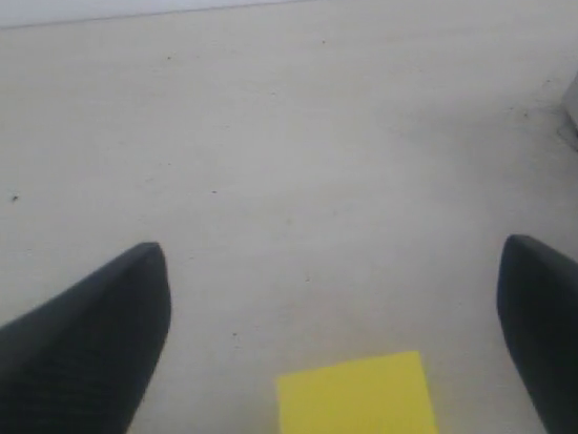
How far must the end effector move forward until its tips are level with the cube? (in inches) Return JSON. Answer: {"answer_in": 2.1}
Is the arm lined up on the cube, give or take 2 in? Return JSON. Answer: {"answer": false}
